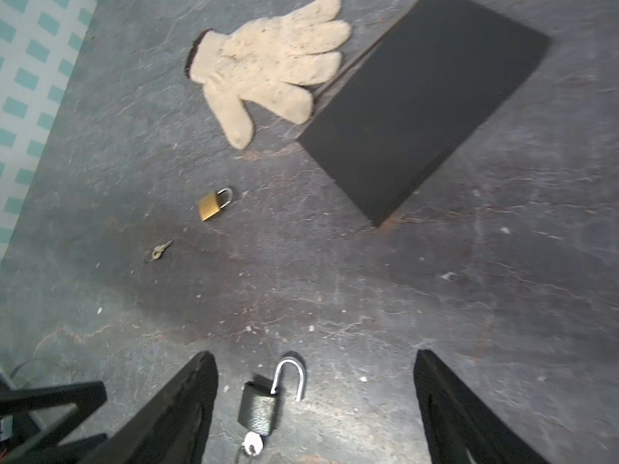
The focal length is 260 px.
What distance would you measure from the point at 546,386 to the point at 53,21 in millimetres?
933

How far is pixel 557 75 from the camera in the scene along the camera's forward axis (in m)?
0.17

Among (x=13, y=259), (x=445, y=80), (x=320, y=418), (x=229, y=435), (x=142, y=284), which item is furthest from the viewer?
(x=13, y=259)

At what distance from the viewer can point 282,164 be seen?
10.31 inches

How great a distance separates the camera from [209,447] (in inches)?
9.61

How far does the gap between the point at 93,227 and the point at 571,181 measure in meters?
0.54

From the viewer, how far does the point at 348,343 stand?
20.7cm

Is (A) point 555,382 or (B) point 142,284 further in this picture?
(B) point 142,284

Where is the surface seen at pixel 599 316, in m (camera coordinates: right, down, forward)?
(0.169, 0.046, 0.149)

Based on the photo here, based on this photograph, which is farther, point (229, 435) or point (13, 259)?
point (13, 259)

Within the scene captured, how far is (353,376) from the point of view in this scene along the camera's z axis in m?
0.20

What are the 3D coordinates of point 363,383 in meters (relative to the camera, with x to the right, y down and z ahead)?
(0.041, 0.106, 0.197)

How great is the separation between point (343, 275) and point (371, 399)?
86 mm

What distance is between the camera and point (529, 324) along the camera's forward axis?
6.36 inches

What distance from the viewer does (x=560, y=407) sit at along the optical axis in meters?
0.15

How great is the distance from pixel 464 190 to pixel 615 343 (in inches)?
4.49

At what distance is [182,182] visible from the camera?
0.32 metres

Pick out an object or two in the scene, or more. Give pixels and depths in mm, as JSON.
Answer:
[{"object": "closed brass padlock", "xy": [209, 205], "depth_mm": 281}, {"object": "spare key", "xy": [159, 251], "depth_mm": 317}, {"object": "stone-look worktop", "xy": [513, 281], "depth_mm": 168}]
